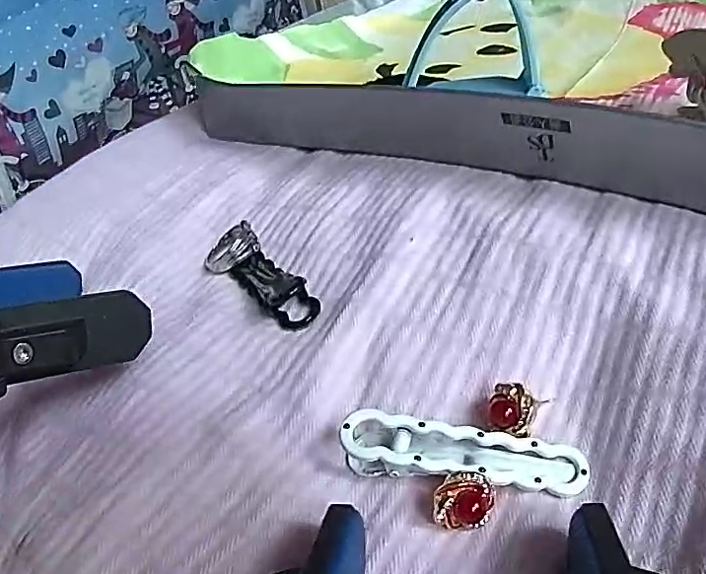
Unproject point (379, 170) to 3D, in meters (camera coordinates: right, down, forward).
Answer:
(0.009, -0.044, 0.228)

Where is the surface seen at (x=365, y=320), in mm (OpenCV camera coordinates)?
(3, 9, 169)

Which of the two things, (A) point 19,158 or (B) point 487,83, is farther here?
(A) point 19,158

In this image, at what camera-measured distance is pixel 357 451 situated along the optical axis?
0.440 feet

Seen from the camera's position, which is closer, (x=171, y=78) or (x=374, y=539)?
(x=374, y=539)

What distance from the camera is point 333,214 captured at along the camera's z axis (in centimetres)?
21.2

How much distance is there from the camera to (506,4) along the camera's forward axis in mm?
383

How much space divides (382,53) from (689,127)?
232 millimetres

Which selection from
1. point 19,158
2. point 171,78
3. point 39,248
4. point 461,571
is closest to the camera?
point 461,571

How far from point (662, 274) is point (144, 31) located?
3.132ft

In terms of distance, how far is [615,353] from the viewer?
136mm

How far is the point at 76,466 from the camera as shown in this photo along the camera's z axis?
145 millimetres

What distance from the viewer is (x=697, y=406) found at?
0.12 m

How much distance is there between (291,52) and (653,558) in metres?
0.32

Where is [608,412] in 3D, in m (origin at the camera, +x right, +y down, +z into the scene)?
(0.058, 0.028, 0.127)

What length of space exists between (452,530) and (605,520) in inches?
1.42

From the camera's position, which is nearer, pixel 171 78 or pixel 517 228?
pixel 517 228

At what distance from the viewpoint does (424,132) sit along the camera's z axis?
21.6 centimetres

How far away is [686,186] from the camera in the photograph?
16.4 cm

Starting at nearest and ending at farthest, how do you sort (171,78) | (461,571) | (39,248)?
1. (461,571)
2. (39,248)
3. (171,78)

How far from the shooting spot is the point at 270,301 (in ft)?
0.60

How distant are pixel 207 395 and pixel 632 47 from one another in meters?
0.29

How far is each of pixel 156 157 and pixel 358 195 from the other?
118 millimetres
